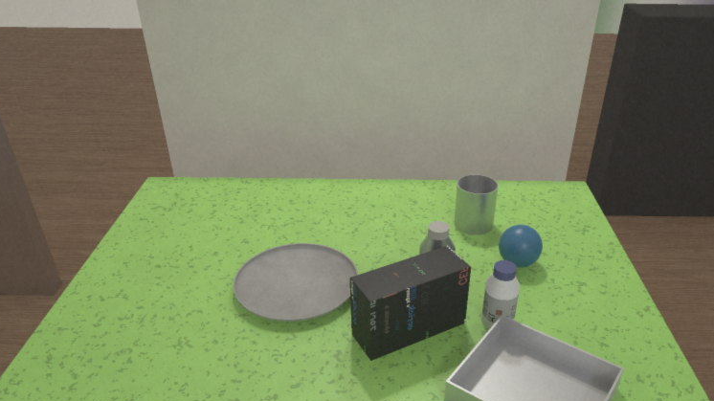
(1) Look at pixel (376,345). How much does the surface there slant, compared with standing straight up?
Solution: 0°
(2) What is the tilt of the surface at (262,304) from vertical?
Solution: 89°
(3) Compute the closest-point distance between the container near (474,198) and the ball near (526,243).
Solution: 62 mm
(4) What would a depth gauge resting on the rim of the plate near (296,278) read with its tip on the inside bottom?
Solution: 12 mm
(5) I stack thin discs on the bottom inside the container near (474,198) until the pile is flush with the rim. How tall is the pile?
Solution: 74 mm
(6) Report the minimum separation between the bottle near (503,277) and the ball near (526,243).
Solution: 91 mm
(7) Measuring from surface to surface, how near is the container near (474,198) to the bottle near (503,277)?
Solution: 198 mm
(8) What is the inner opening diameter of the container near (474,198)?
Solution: 67 mm
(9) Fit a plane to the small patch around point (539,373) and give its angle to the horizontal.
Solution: 0°
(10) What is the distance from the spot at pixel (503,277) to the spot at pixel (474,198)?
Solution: 237 mm
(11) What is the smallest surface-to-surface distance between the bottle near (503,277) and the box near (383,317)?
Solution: 24 mm
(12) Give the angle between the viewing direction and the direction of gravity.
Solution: 60°
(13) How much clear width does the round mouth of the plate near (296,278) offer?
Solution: 183 mm
